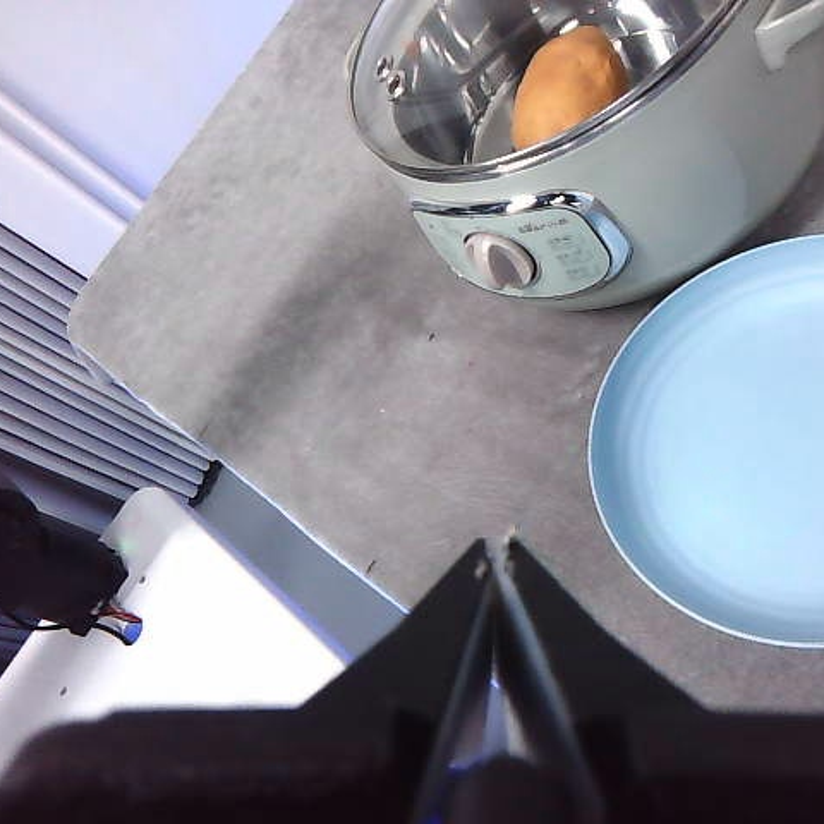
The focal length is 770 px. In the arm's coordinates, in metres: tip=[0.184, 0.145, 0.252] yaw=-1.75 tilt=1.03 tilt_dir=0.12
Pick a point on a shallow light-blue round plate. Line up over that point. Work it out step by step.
Shallow light-blue round plate: at (812, 428)
Where the gripper would land: (758, 772)
Gap right in the picture ≈ 0.054 m
Gap up in the picture ≈ 0.143 m
Picture right, in the arm's axes = (cos(yaw), sin(yaw)) = (cos(-1.75), sin(-1.75)) = (-0.178, -0.984)
Picture up, in the arm's axes = (-sin(yaw), cos(yaw)) = (0.984, -0.178)
Move = gap right × picture right + gap up × picture up = 0.054 × (-0.178, -0.984) + 0.143 × (0.984, -0.178) = (0.131, -0.079) m
Goal = tip + move = (0.184, 0.145) + (0.131, -0.079) = (0.315, 0.066) m
Distance to move = √(0.131² + (-0.079)²) = 0.153 m
Already lined up (within 0.02 m)? 0.153 ≥ 0.02, so no
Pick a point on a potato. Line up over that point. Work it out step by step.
Potato: at (575, 76)
Where the gripper would land: (758, 772)
Gap right in the picture ≈ -0.013 m
Gap up in the picture ≈ 0.316 m
Picture right, in the arm's axes = (cos(yaw), sin(yaw)) = (cos(-1.75), sin(-1.75)) = (-0.178, -0.984)
Picture up, in the arm's axes = (-sin(yaw), cos(yaw)) = (0.984, -0.178)
Move = gap right × picture right + gap up × picture up = -0.013 × (-0.178, -0.984) + 0.316 × (0.984, -0.178) = (0.313, -0.043) m
Goal = tip + move = (0.184, 0.145) + (0.313, -0.043) = (0.497, 0.102) m
Distance to move = √(0.313² + (-0.043)²) = 0.316 m
Already lined up (within 0.02 m)? 0.316 ≥ 0.02, so no
